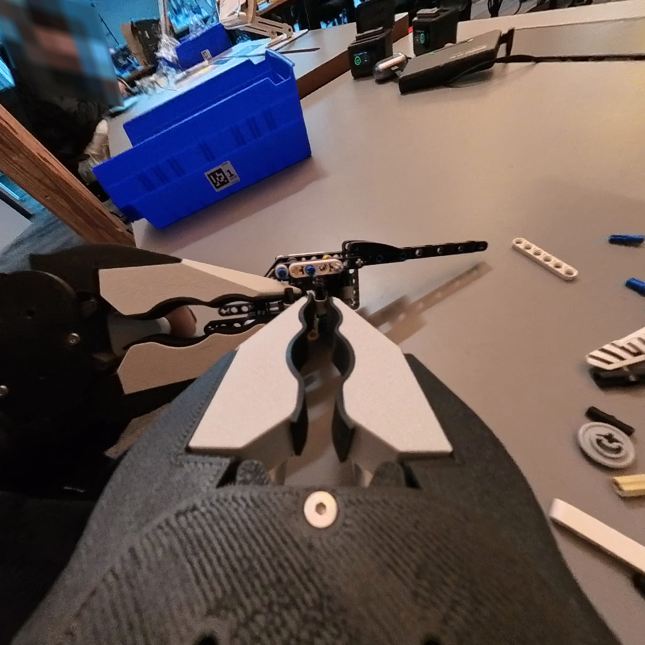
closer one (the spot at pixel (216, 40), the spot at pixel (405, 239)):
spot at pixel (405, 239)
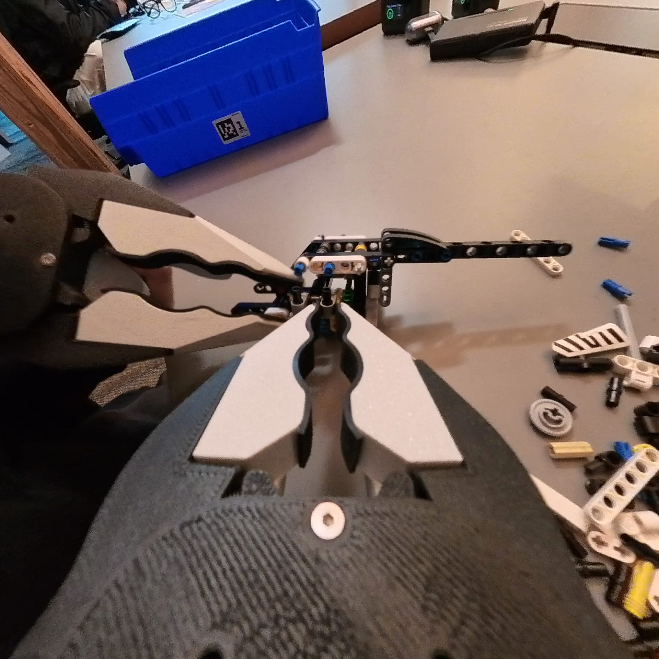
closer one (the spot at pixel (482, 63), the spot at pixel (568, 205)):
spot at pixel (568, 205)
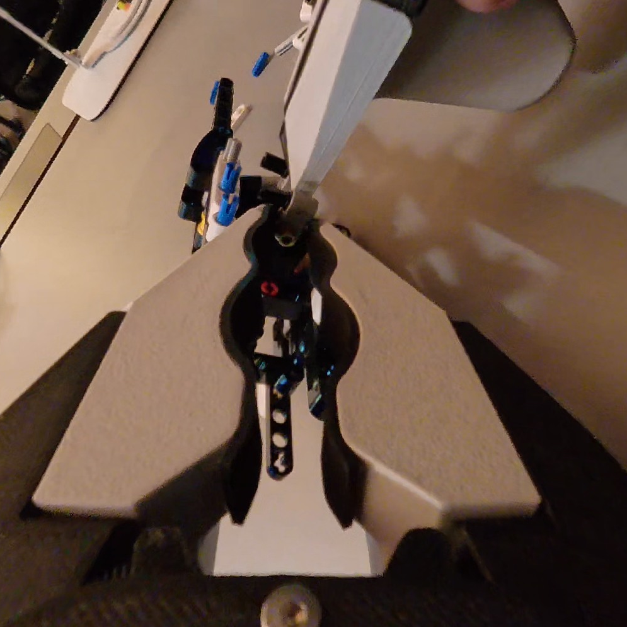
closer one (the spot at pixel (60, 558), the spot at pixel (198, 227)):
spot at pixel (60, 558)
